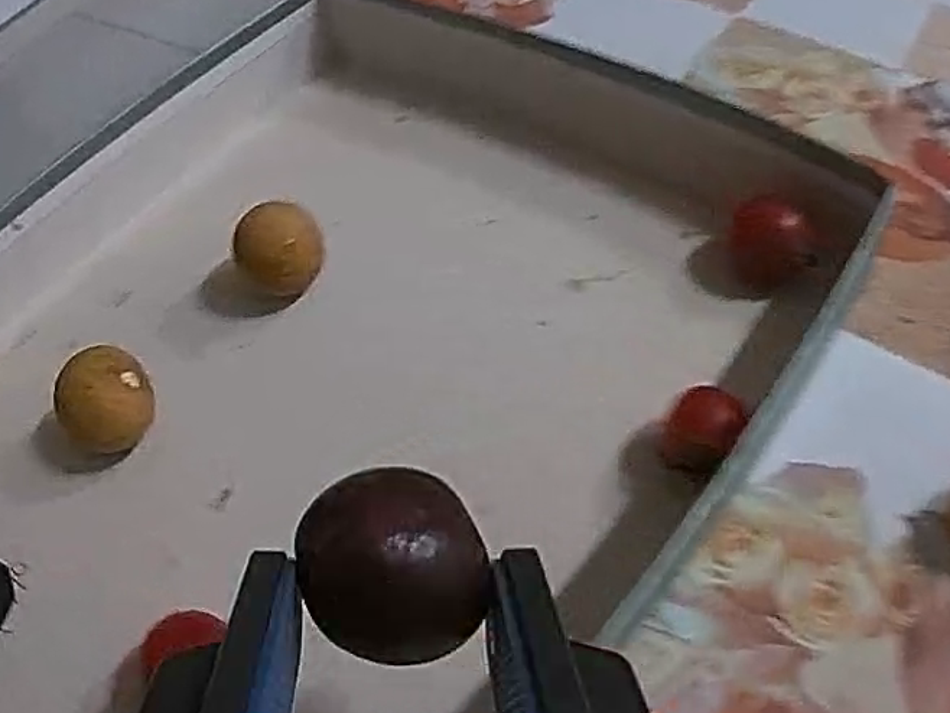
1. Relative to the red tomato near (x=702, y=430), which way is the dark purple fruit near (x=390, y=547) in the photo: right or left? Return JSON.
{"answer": "left"}
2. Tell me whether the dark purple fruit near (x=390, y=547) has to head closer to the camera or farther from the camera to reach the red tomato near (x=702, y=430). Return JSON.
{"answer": "farther"}
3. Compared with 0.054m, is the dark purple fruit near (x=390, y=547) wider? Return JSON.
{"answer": false}
